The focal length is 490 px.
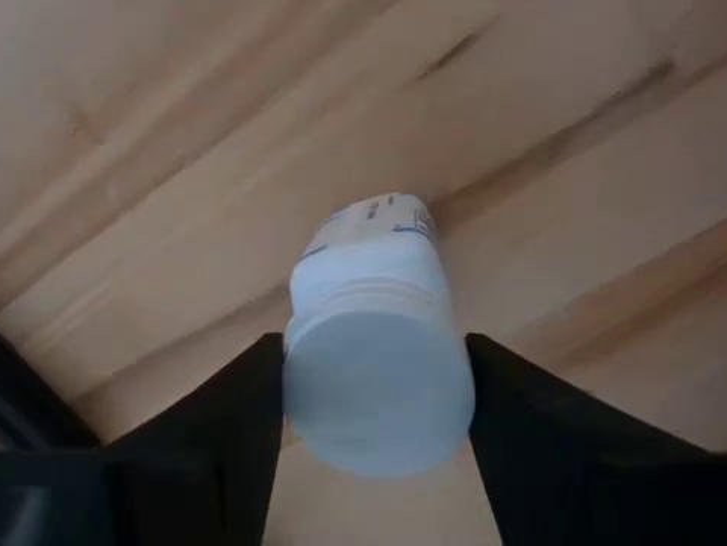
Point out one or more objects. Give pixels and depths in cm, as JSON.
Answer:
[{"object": "white bottle", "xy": [379, 364], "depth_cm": 9.0}]

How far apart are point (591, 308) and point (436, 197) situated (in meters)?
0.07

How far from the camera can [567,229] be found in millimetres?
165

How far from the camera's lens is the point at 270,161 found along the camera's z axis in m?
0.16

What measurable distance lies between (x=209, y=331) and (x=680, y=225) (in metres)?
0.17

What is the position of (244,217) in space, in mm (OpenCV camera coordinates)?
(-42, -20, 171)

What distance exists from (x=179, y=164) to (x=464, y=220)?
0.10 meters

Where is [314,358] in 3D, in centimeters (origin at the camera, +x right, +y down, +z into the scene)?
(-0.9, 1.6, 9.1)

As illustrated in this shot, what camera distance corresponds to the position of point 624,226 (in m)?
0.16

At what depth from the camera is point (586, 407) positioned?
0.07 meters

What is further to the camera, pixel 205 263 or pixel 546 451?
pixel 205 263

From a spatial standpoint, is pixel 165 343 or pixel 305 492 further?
pixel 305 492

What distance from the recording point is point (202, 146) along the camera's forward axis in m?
0.16

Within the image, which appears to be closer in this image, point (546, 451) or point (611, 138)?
point (546, 451)

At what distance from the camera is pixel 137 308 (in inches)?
7.38

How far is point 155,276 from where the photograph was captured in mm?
182

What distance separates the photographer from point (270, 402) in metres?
0.08

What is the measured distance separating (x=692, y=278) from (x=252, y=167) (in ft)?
0.50
